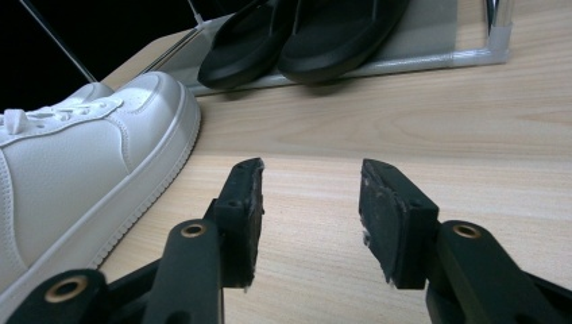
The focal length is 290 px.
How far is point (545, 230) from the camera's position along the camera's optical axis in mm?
124

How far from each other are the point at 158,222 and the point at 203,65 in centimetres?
17.6

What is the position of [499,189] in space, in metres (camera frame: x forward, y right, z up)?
(0.143, 0.106, -0.014)

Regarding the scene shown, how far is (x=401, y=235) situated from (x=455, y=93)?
6.67 inches

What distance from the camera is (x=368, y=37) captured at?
236 mm

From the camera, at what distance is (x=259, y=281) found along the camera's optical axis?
0.156 metres

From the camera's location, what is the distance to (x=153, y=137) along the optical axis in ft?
0.780

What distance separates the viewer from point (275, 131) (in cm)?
24.6

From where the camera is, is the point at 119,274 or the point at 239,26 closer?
the point at 119,274

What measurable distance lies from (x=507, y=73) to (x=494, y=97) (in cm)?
2.7

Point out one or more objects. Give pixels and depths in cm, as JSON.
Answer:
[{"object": "black shoes", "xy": [304, 37], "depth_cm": 27.0}, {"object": "metal rack", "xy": [417, 57], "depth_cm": 23.1}]

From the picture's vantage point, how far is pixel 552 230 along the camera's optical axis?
12.3 cm

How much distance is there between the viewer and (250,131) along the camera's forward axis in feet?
0.853

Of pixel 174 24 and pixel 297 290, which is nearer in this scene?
pixel 297 290

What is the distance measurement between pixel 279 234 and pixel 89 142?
14.8 centimetres

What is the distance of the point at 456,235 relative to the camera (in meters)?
0.065

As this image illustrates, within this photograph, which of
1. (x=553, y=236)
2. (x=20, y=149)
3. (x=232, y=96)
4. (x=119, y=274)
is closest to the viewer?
(x=553, y=236)

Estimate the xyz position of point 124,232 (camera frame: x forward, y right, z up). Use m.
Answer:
(0.218, -0.120, -0.053)
